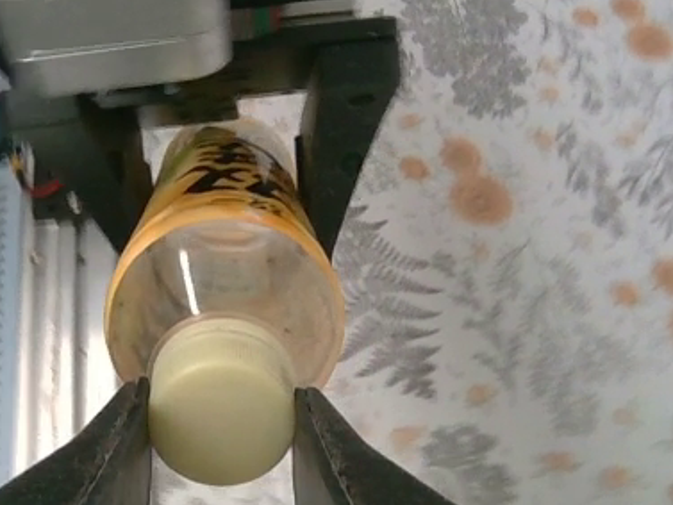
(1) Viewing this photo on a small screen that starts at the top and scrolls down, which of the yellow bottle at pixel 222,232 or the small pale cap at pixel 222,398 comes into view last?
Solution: The small pale cap
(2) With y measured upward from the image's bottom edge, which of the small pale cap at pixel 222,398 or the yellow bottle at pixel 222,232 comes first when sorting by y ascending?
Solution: The small pale cap
